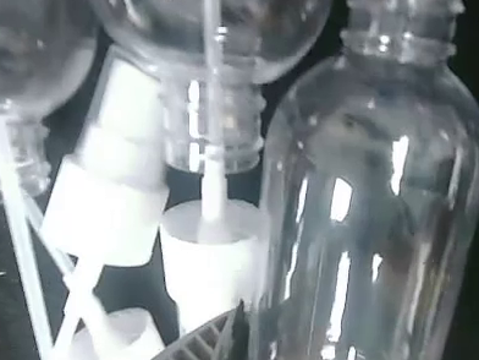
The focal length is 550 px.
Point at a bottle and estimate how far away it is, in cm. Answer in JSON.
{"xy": [378, 151], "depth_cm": 9.7}
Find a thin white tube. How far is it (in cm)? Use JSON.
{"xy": [0, 148], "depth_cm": 10.8}
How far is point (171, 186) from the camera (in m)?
0.136
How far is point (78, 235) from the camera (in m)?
0.117
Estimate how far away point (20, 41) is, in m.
0.098
